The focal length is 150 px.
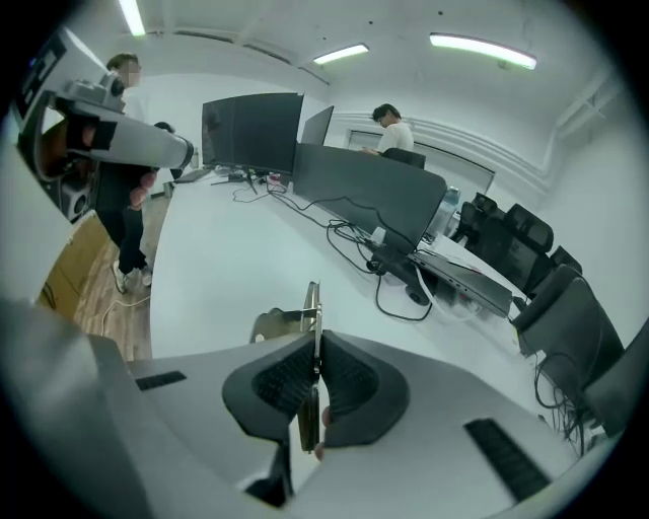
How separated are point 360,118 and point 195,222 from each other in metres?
4.08

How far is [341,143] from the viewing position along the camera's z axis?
3635mm

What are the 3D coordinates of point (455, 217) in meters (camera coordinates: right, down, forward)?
(2.149, -0.653, 2.029)

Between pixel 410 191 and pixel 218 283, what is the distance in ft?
1.63

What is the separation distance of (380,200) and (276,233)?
0.33 meters

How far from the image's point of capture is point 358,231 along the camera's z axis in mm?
513

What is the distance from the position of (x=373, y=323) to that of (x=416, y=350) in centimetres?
8.9

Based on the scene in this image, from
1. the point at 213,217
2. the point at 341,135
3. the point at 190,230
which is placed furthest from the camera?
the point at 341,135

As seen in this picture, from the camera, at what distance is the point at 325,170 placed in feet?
1.84

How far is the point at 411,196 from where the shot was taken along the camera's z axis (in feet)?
1.20

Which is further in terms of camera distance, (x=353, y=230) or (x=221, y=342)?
(x=353, y=230)

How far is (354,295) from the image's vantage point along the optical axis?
0.29 m

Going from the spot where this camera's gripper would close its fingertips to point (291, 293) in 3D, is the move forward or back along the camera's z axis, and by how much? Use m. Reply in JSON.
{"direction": "forward", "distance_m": 0.163}

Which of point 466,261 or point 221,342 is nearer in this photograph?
point 221,342

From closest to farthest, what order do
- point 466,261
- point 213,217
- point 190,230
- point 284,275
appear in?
point 284,275 < point 190,230 < point 213,217 < point 466,261

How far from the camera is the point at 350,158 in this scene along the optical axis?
46.4 cm

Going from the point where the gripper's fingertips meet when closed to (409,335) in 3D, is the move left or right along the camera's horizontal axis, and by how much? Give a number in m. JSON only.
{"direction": "right", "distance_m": 0.158}

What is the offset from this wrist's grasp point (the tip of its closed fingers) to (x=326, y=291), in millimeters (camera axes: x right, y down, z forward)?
(8, 14, 183)

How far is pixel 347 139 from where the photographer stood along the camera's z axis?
3.54m

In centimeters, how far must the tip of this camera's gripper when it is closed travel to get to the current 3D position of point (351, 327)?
15.2

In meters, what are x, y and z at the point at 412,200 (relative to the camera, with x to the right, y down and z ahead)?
(0.234, -0.153, 0.366)

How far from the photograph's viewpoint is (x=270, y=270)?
0.998 feet

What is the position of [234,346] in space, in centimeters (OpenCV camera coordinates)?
(-12.5, 12.3, 17.5)

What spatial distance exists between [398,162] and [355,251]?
0.916 ft

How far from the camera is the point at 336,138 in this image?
367.0cm

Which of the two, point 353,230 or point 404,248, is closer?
point 404,248

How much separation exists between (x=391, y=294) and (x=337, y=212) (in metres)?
0.39
